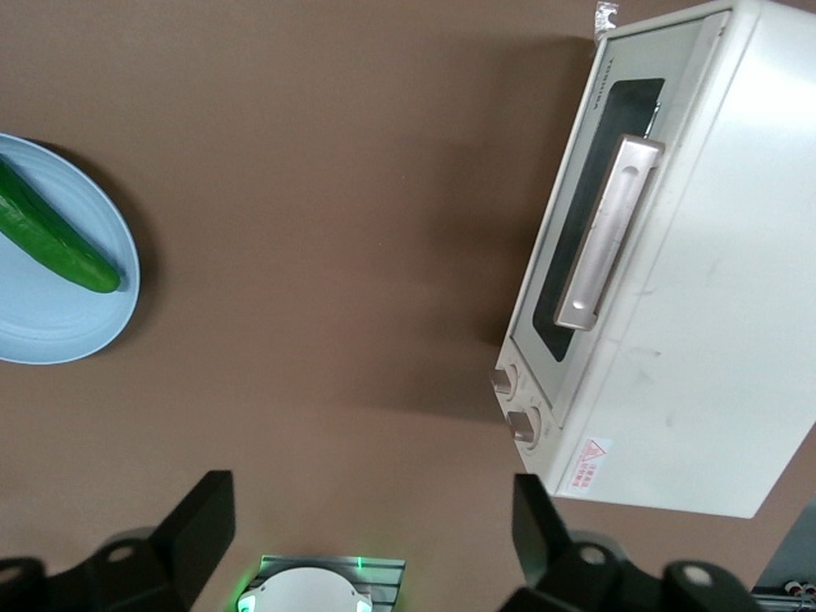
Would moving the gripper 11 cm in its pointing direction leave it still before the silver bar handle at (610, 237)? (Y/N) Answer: Y
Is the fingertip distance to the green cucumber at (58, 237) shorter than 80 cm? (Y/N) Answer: Y
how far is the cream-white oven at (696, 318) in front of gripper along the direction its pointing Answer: 0.185 m
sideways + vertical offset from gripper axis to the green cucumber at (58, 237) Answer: 0.312 m left; 0.078 m up
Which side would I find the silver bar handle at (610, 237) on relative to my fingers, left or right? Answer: right
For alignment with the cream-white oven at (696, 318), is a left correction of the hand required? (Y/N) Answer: N
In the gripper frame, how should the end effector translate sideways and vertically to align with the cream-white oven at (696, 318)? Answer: 0.203 m right; 0.022 m up
